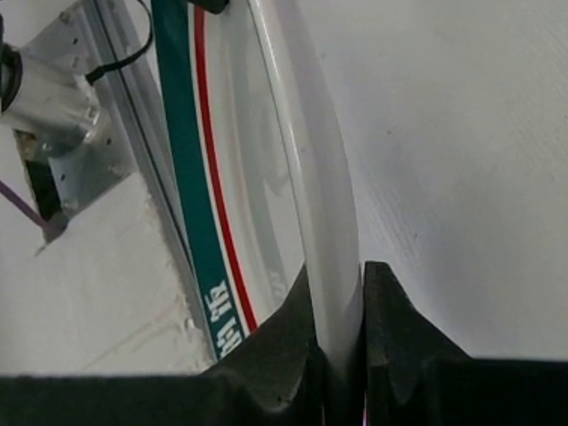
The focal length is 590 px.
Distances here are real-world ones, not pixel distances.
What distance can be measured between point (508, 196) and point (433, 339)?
0.972ft

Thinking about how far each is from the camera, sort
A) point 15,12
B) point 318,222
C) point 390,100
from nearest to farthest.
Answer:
point 318,222 → point 390,100 → point 15,12

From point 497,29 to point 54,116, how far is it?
367mm

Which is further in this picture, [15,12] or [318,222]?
[15,12]

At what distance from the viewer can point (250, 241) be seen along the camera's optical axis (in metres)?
0.245

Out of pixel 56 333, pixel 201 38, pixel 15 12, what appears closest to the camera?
pixel 201 38

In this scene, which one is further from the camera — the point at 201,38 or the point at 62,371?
the point at 62,371

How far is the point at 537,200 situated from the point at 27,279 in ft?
1.475

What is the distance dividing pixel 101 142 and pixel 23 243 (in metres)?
0.128

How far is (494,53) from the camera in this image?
14.91 inches

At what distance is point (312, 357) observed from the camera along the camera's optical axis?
95mm

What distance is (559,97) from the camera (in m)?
0.354

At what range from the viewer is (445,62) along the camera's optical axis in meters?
0.396

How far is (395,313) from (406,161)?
1.010ft

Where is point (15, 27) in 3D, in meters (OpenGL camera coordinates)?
(-0.273, 0.190, -0.627)

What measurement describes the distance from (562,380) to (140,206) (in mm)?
496

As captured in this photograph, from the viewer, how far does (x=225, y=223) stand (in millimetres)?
248

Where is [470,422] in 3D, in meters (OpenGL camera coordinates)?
(0.012, -0.013, -0.037)

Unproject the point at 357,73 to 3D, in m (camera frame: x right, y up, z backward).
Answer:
(0.055, 0.103, -0.429)

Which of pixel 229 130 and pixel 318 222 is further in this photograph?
pixel 229 130

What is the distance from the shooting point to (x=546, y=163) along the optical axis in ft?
1.159

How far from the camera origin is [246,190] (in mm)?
245

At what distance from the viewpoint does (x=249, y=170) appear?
243 millimetres
